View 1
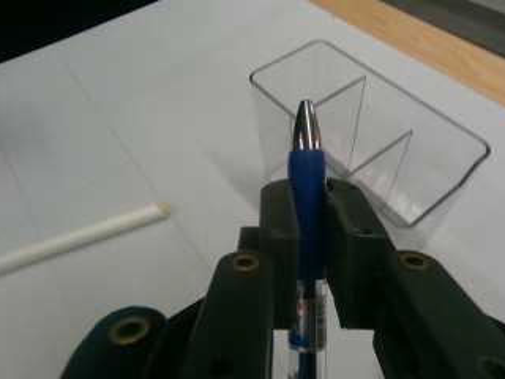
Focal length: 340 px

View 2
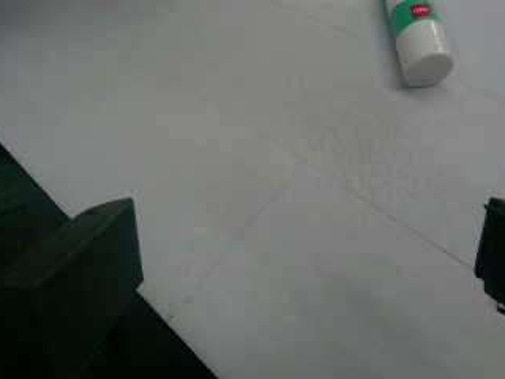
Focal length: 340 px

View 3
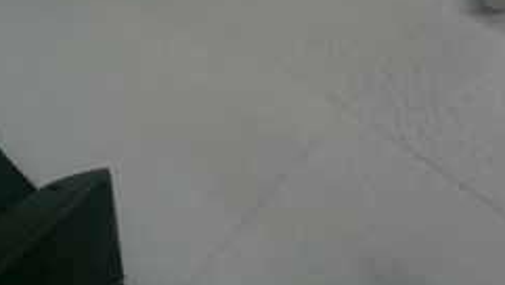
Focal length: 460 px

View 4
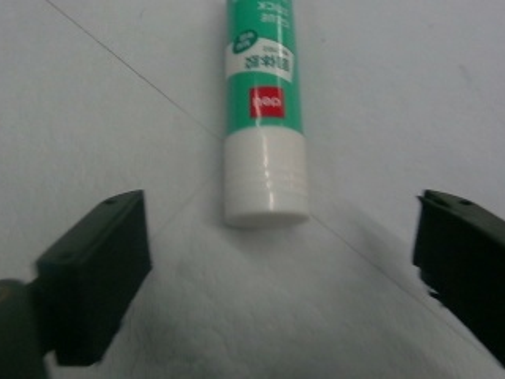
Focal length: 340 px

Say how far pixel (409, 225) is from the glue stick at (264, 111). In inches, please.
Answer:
approx. 2.5 inches
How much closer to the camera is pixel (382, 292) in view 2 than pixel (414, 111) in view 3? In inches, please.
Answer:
1.0 inches
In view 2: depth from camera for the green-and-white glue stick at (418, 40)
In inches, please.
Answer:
approx. 7.0 inches
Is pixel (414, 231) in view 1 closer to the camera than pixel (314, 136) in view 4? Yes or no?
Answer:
no
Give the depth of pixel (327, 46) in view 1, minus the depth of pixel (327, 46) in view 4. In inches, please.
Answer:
3.0 inches
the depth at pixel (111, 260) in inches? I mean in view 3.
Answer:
approx. 3.6 inches
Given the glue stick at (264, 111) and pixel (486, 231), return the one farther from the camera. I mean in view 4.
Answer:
the glue stick at (264, 111)
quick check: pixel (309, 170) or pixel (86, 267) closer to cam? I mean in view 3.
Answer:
pixel (86, 267)
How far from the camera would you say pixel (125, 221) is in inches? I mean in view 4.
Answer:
approx. 3.1 inches
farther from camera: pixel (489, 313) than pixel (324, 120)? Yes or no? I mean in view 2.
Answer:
no
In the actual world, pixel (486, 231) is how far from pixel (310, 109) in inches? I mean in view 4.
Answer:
approx. 3.0 inches
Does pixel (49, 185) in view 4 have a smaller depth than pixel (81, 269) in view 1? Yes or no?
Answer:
yes
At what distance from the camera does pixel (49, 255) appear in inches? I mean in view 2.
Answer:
approx. 2.6 inches
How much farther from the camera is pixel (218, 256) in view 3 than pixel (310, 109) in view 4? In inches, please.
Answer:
1.7 inches
